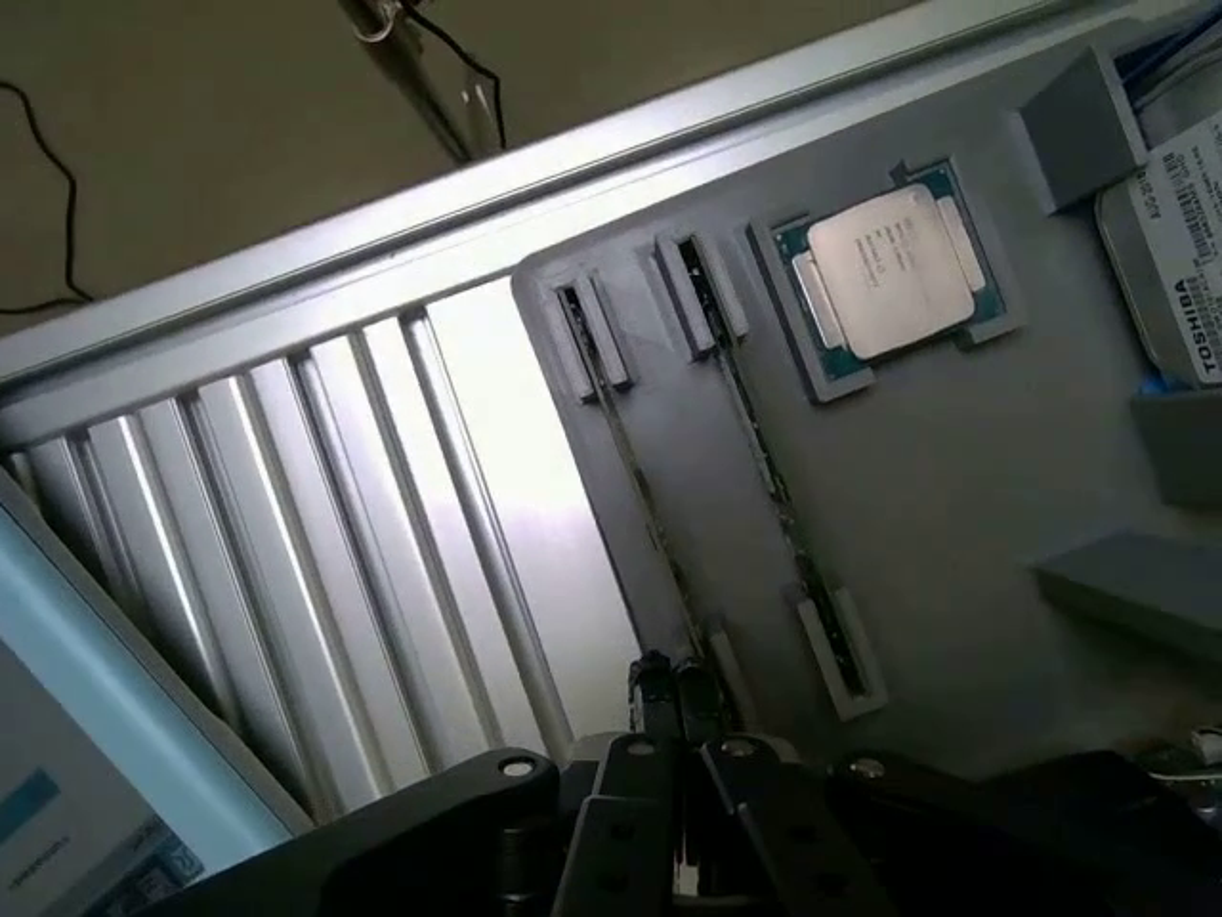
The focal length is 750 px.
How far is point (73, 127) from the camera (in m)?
1.108
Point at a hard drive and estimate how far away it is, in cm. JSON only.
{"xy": [1177, 230], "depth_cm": 18.7}
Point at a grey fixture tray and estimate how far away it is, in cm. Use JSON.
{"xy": [955, 478], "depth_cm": 22.5}
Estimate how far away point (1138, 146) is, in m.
0.185
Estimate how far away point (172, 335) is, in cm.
24.9
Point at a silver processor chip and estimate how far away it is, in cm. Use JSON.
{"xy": [888, 277], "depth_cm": 21.1}
